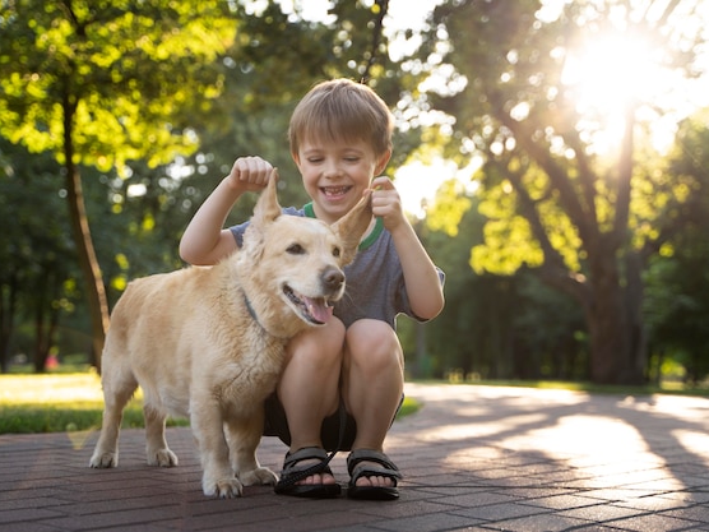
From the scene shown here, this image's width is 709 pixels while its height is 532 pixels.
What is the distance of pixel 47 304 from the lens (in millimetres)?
33811

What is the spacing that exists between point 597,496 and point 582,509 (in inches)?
16.5

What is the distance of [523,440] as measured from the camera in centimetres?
727

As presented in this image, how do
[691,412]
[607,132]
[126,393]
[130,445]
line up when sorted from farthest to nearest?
[607,132] > [691,412] > [130,445] > [126,393]

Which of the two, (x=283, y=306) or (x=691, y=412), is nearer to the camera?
(x=283, y=306)

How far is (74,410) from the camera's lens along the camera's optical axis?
868 centimetres

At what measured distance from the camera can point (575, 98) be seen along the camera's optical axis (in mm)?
19353

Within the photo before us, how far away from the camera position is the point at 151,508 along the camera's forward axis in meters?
3.49

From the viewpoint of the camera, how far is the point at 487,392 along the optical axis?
17.2 m

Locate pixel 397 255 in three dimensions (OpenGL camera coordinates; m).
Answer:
(0.21, 0.05, -4.45)

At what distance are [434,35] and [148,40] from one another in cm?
461

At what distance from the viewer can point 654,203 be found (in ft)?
82.8

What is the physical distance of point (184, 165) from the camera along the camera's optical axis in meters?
30.9

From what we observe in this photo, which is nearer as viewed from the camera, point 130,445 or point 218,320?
point 218,320

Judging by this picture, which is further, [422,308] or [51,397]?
[51,397]

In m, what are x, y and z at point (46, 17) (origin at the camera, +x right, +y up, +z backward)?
(-4.23, 3.41, -12.45)

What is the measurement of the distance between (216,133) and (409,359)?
101ft

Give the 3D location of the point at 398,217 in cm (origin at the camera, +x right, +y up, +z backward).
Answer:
(19, 21, -401)

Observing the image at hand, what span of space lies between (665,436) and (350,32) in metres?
7.81

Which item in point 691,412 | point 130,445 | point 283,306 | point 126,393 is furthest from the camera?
point 691,412

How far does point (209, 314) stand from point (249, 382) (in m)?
0.36

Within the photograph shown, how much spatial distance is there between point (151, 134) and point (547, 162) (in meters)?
9.03

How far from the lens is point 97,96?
13.7 m
